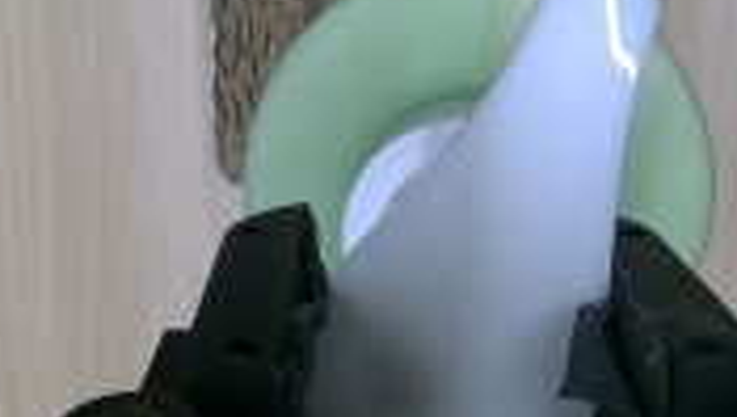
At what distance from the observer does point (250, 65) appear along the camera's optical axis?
0.425 meters

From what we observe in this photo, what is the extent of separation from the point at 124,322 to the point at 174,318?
1.22 inches

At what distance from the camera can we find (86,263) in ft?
1.659

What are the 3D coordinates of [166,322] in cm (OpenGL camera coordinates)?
(-11.2, -6.3, -50.5)

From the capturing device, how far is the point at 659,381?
0.257 feet

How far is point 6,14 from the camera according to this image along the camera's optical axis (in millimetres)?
479

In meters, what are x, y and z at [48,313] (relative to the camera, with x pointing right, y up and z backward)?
(-0.183, -0.060, -0.519)

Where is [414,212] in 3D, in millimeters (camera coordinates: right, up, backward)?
(5, 0, -94)

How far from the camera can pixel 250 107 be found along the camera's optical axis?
424 millimetres

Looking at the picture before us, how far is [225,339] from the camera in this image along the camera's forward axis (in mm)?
79

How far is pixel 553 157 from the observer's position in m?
0.091

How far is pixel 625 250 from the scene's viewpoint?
0.337 feet

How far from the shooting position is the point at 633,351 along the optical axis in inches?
3.37
